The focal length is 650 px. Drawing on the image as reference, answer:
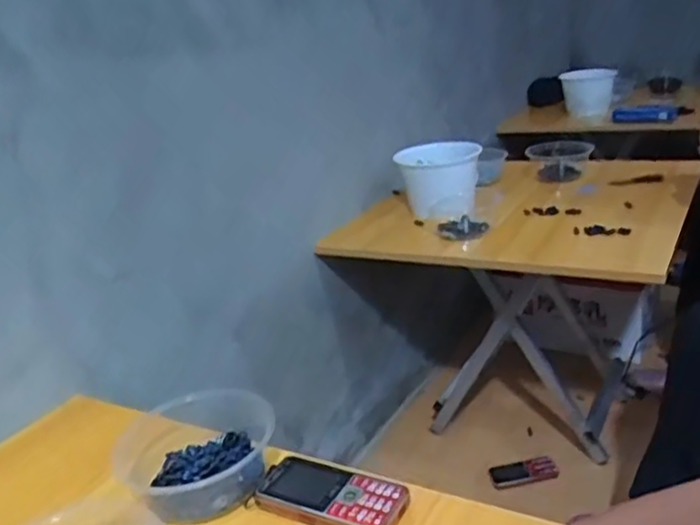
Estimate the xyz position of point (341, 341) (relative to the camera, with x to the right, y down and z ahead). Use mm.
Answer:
(-17, 159, 1315)

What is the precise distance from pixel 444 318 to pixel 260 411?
83.9cm

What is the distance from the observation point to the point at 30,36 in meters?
0.721

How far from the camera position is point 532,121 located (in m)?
1.983

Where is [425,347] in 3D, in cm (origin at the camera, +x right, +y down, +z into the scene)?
(18.1, 20.2, 155.6)

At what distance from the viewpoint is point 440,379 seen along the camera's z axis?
158.9 cm

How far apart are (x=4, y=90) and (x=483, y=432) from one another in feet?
3.787

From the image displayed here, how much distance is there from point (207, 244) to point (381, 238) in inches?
12.21

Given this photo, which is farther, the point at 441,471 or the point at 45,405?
the point at 441,471

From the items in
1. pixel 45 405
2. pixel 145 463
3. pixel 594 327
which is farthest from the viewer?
pixel 594 327

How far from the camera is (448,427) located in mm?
1491

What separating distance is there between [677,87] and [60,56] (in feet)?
5.782

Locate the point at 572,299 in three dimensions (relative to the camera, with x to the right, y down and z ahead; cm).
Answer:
(54.0, 8.9, 156.7)

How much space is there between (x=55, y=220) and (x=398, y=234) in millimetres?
617

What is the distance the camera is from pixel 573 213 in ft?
3.886

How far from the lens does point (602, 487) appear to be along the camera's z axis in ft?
4.088

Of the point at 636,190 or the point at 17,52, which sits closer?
the point at 17,52

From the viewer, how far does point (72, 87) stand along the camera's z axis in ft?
2.573

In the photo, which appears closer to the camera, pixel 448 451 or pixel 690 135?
pixel 448 451

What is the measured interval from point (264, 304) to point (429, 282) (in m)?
0.333

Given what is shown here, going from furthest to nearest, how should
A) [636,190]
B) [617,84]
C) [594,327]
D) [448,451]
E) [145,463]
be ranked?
[617,84]
[594,327]
[448,451]
[636,190]
[145,463]

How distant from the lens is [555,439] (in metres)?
1.418

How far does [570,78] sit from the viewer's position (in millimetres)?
2011
